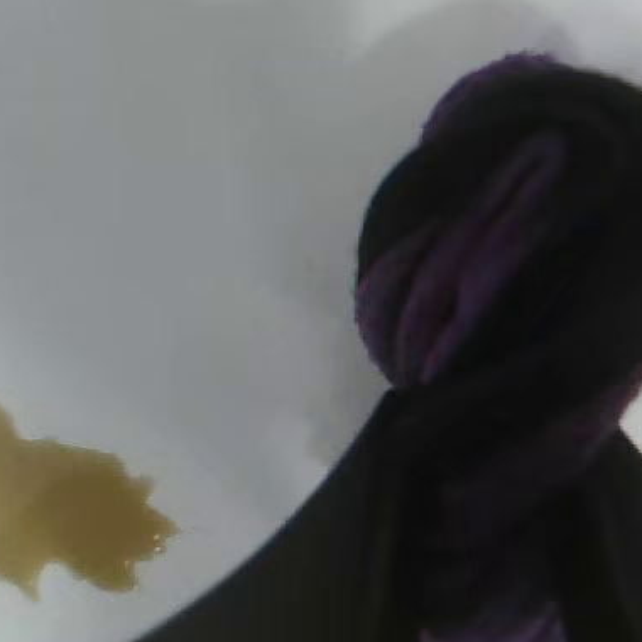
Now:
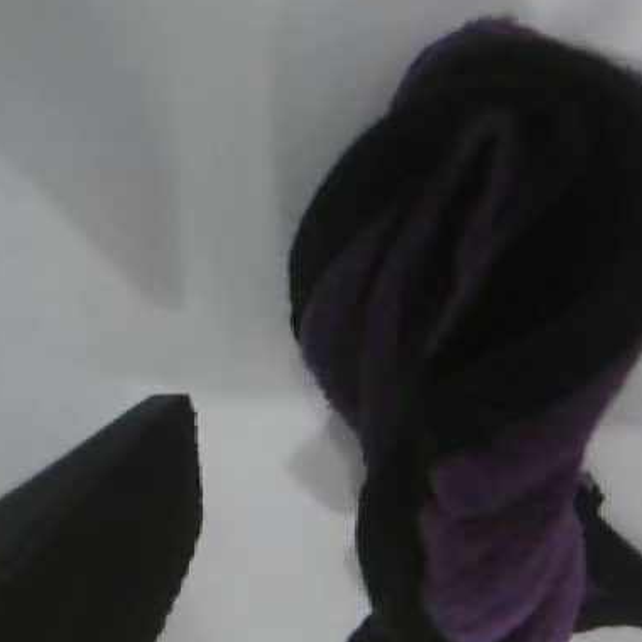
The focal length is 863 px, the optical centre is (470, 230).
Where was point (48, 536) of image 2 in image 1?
on the gripper
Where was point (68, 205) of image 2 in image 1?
out of view
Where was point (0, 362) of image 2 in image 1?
out of view
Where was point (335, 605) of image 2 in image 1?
out of view
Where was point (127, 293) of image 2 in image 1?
out of view
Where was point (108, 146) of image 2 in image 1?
out of view
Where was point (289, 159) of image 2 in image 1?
out of view
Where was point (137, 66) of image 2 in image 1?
out of view
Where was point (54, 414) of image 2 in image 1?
out of view
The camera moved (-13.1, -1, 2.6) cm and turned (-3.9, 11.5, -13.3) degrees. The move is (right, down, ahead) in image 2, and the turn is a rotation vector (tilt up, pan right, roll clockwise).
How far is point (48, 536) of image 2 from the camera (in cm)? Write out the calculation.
Match in image 1: it moves with the camera, so can't triangulate
Depth ≈ 8.3 cm
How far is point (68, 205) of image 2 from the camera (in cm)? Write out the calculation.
Match in image 1: out of view, so can't triangulate
Depth ≈ 14.4 cm
